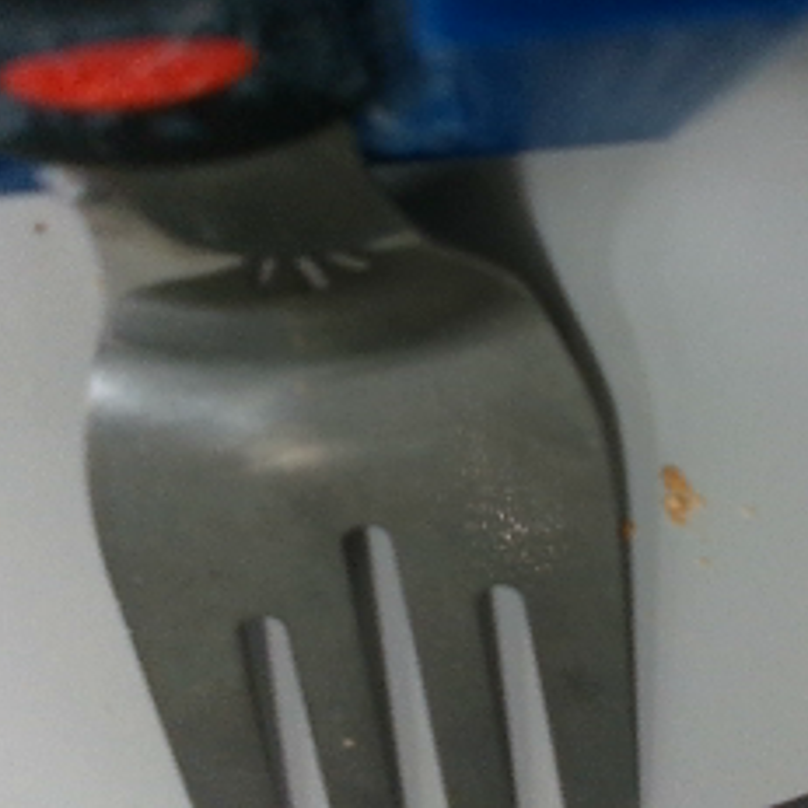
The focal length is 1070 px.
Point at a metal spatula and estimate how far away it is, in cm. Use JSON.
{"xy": [295, 397], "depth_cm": 7.9}
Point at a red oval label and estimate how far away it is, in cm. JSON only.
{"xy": [134, 75], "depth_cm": 4.2}
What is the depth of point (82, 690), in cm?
9.9
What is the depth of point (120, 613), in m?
0.088
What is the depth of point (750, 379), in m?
0.089
